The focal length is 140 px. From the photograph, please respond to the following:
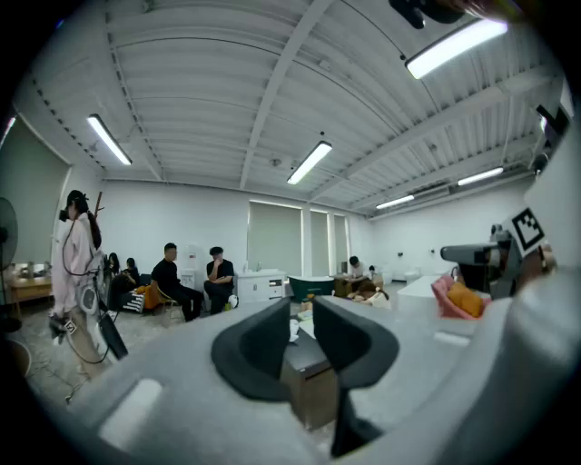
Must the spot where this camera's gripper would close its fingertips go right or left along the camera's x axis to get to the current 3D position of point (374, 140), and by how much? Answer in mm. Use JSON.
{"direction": "right", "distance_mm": 1190}

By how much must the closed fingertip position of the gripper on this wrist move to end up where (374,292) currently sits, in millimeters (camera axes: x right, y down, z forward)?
(1001, 767, 1473)

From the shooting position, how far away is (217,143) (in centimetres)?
165.8

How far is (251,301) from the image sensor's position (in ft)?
7.88

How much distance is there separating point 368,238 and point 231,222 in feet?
15.89

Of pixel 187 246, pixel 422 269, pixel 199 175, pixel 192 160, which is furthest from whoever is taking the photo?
pixel 422 269

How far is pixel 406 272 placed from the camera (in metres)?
3.52

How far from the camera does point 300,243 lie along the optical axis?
3823 mm

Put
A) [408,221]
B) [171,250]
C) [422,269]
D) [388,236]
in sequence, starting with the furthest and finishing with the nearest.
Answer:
[388,236]
[408,221]
[422,269]
[171,250]

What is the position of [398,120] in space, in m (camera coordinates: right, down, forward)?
(1.366, -1.498, 1.290)

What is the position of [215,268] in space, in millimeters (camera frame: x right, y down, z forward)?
(-1342, 613, 2000)

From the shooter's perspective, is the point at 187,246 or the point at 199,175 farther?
the point at 199,175

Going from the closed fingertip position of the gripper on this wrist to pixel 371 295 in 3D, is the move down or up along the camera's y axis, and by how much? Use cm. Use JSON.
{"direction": "down", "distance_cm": 79.4}

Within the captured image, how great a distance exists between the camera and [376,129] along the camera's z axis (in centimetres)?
153.5

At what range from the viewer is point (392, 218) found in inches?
181.11

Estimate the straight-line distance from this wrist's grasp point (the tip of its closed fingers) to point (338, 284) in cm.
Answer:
350.4

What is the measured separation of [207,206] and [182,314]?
7.302 feet

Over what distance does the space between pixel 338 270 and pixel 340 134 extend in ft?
12.65

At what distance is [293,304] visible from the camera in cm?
284.6

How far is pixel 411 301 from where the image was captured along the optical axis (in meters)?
1.44

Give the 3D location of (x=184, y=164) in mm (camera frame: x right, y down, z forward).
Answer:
(-2246, -1314, 2110)

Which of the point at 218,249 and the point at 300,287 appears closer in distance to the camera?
the point at 218,249

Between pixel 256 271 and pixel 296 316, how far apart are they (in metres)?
2.28

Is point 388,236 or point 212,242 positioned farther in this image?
point 388,236

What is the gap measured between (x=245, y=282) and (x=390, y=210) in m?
5.26

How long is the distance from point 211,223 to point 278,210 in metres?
1.69

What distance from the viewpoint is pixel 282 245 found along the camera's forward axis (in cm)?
355.1
